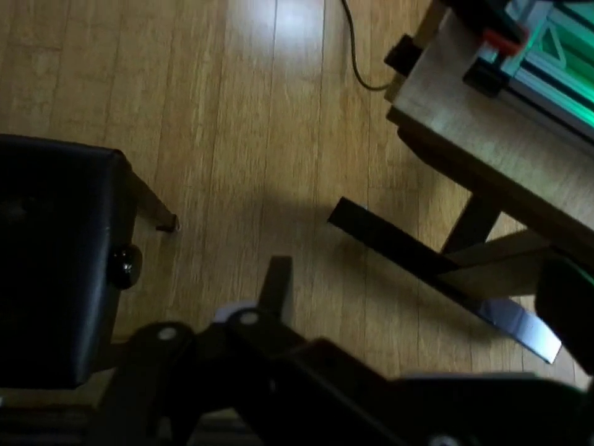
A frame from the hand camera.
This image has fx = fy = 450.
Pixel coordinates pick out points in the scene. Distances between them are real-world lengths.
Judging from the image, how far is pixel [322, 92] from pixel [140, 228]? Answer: 603 millimeters
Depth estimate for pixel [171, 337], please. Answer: 109 millimeters
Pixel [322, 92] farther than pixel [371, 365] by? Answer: 178 millimeters
